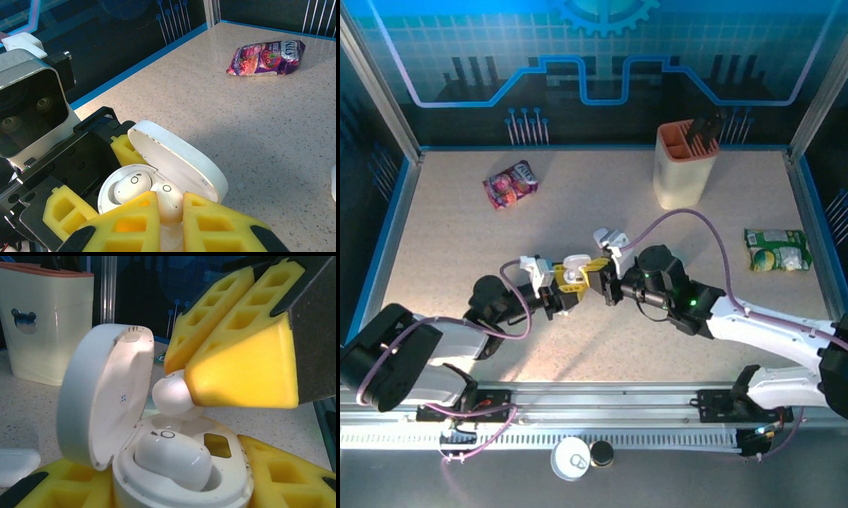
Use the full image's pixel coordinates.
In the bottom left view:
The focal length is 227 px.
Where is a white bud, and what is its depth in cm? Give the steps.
Pixel: (171, 458)
Endpoints: (139, 439), (209, 473)
Size in pixels = √((209 − 139)² + (473 − 439)²) = 78 px
True size ≈ 2.0 cm
Depth = focal length × true size / size in pixels = 227 × 2.0 / 78 = 5.8 cm
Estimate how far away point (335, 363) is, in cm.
8.8
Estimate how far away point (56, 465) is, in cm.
6.3
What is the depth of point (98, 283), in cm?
80.0
